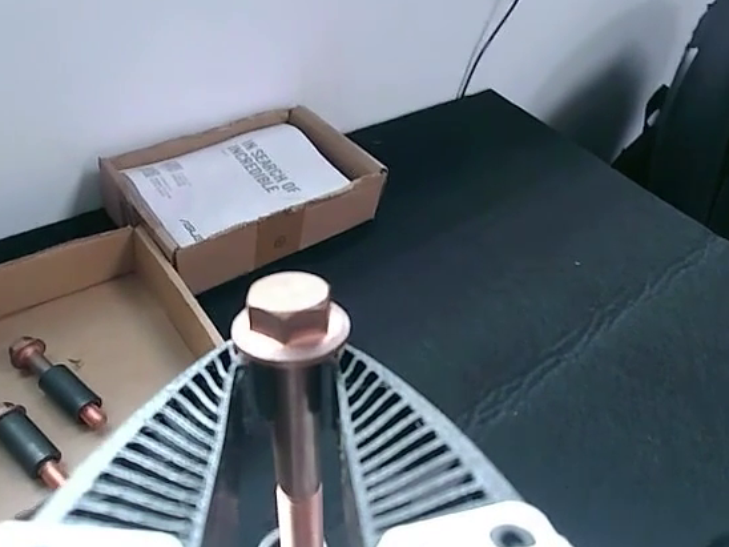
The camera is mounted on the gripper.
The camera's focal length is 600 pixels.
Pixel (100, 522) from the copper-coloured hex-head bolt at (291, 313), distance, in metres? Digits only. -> 0.046
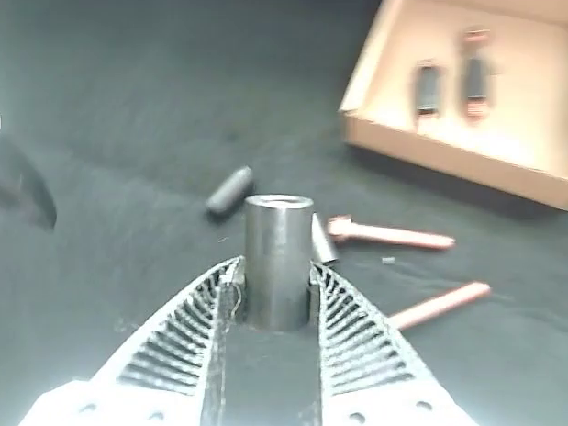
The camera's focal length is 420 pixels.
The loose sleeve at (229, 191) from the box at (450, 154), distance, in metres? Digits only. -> 0.155
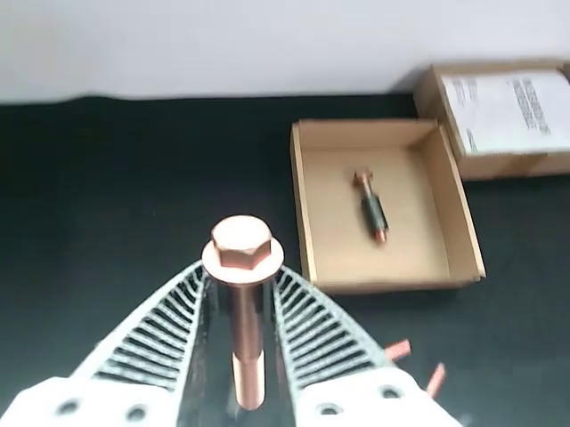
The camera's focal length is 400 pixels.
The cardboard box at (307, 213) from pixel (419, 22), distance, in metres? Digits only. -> 0.212
